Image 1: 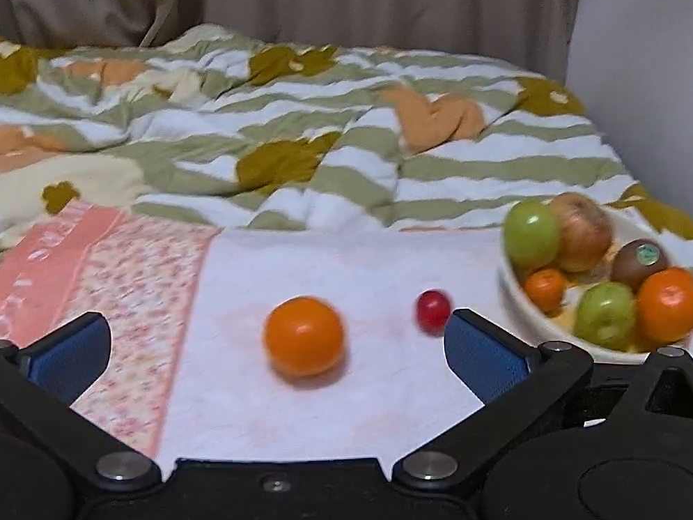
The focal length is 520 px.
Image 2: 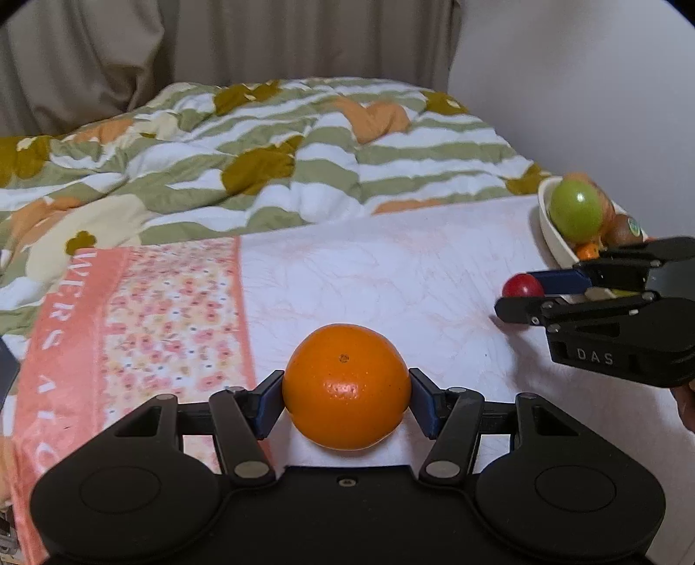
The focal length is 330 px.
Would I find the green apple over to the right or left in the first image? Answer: right
